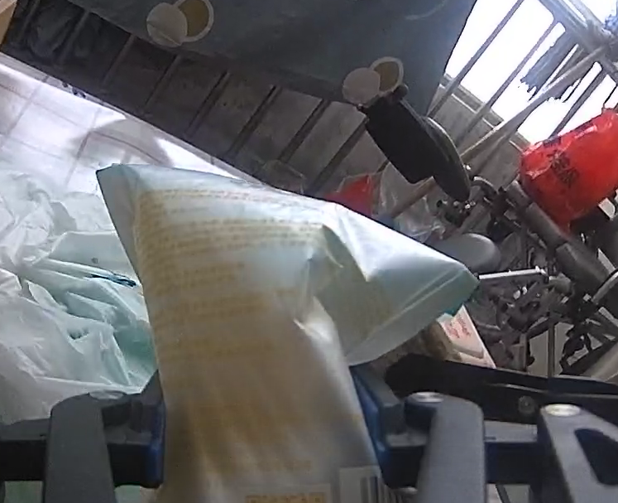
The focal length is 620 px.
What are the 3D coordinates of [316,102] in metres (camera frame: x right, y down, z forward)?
(0.025, -0.446, 1.821)

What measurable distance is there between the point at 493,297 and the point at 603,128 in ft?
1.83

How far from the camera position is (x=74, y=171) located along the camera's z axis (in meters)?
0.53

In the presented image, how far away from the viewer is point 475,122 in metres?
1.97

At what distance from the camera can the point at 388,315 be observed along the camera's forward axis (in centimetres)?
14.1

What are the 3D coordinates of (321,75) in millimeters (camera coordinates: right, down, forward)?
(38, -496, 1707)

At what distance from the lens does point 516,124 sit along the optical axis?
1905 mm

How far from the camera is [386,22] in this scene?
1.66 m

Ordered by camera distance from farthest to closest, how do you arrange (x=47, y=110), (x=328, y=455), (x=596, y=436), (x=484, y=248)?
(x=484, y=248) > (x=47, y=110) > (x=328, y=455) > (x=596, y=436)

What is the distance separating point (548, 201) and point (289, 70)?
0.79 metres

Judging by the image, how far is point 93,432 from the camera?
86 millimetres

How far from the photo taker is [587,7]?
1.76 meters

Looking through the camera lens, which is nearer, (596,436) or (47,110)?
(596,436)

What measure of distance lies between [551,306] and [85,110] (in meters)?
1.08

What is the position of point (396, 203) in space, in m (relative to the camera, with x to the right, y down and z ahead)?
(0.266, -0.144, 1.857)

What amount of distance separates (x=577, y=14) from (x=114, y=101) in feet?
4.78

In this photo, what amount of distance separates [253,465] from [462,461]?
1.69 inches

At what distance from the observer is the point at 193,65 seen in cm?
168.1

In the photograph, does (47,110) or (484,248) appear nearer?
(47,110)

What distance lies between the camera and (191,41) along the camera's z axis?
1.57 metres

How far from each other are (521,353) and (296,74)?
3.160 ft

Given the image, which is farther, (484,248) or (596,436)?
(484,248)

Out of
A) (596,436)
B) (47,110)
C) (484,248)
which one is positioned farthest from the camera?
(484,248)
